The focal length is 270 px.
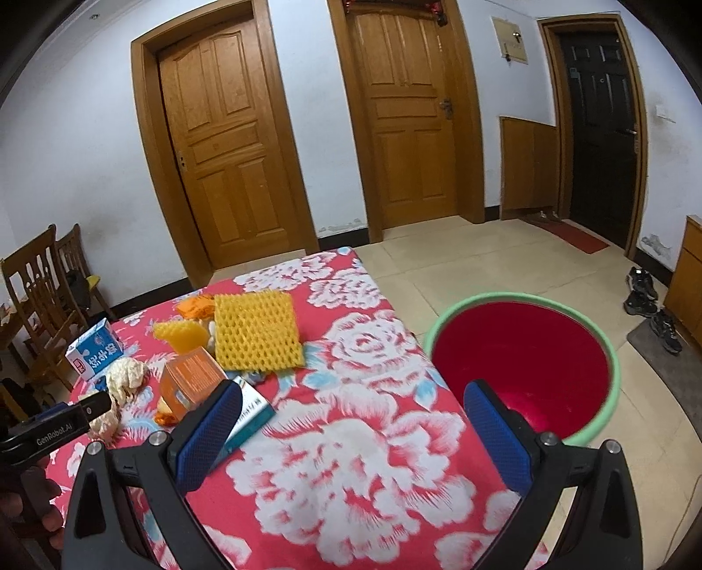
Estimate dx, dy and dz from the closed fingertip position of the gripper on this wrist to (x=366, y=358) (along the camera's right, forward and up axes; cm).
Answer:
(1.3, 12.7, -1.5)

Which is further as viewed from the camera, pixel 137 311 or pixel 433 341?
pixel 137 311

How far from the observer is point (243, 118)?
1.39 meters

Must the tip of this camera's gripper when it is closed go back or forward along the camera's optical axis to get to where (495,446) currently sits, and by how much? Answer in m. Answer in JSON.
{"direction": "back", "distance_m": 0.054}

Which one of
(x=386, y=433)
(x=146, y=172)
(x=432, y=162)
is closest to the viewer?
(x=386, y=433)

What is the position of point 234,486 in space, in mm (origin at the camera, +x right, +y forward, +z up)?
(-92, 161, -142)

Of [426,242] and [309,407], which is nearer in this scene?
[309,407]

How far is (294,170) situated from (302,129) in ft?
0.89

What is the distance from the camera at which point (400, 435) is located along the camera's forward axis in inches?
7.22

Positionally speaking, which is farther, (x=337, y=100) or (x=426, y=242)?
(x=426, y=242)

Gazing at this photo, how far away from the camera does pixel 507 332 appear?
0.36 metres

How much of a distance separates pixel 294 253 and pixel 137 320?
158.9 cm

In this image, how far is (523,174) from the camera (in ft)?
5.65

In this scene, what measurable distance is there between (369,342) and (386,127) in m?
1.89

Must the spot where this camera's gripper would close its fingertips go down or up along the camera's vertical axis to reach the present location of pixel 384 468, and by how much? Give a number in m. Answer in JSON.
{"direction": "down", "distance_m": 0.078}

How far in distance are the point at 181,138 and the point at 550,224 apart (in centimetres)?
300.2

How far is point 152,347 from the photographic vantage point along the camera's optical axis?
334 millimetres

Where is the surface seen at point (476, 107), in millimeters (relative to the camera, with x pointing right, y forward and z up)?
(898, 1400, 1426)

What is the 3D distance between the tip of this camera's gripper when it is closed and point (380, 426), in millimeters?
88

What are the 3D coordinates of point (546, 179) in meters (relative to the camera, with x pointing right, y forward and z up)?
(1.744, 1.750, 1.126)

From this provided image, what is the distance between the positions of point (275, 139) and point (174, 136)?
2.591 ft

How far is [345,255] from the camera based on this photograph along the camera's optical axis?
1.517ft

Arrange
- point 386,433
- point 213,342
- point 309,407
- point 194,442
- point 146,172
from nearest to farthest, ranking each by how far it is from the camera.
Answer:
point 194,442 → point 386,433 → point 309,407 → point 213,342 → point 146,172

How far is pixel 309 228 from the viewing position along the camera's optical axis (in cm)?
172.2

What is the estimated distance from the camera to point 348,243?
1839mm

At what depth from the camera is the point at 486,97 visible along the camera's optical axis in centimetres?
136.3

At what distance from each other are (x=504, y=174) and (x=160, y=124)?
259.0 cm
